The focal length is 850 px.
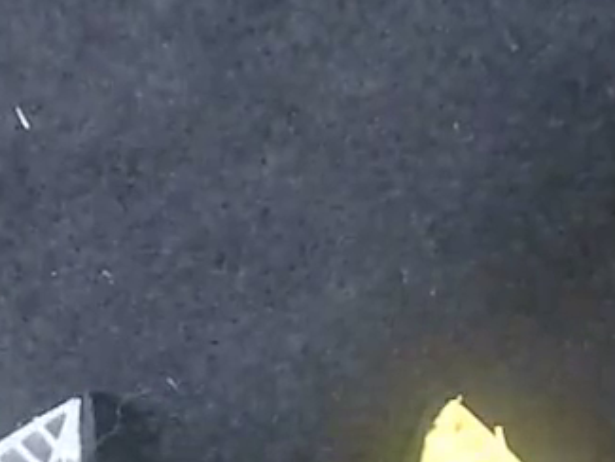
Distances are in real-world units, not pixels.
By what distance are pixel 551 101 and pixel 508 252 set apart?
0.023m

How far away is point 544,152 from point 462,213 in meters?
0.015

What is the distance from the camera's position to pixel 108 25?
120mm

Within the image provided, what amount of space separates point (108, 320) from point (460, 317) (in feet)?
0.173

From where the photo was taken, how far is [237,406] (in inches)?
4.93

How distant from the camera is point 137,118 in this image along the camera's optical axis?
12.1 centimetres

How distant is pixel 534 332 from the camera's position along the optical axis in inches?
5.29

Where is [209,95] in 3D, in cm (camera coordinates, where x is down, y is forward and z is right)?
(-1.9, 12.3, -1.4)

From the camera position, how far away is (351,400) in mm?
129

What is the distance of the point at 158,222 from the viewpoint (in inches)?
4.80

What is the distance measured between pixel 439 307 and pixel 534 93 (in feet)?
0.111

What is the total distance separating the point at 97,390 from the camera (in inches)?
4.75

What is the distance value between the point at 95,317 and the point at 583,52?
0.265 feet

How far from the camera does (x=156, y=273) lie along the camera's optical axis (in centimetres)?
12.2

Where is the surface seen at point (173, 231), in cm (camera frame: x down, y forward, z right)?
(0.0, 12.2, -1.9)

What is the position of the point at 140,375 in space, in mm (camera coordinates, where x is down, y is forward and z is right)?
(21, 122, -24)

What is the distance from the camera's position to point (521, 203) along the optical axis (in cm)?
13.3
